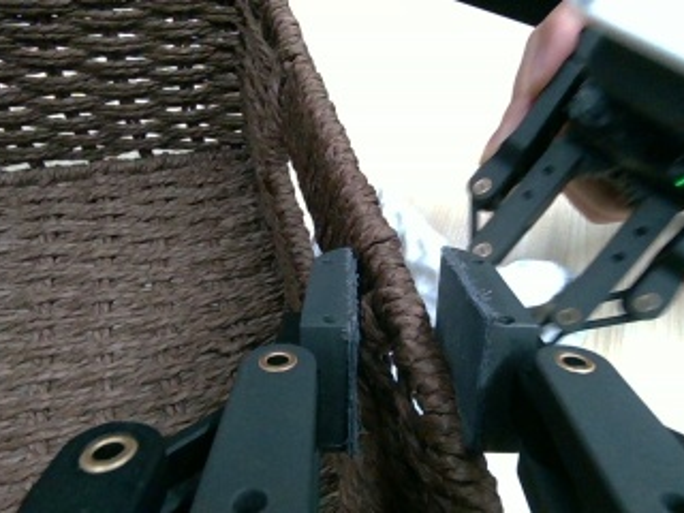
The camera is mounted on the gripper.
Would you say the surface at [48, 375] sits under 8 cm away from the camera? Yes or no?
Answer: No.
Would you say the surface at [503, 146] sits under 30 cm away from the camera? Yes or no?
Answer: Yes.
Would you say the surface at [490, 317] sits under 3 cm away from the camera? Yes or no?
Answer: No.
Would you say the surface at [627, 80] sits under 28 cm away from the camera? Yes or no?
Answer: Yes.
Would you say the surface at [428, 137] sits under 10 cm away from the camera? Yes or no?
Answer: No.
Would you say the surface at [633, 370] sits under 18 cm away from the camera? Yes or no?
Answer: No.
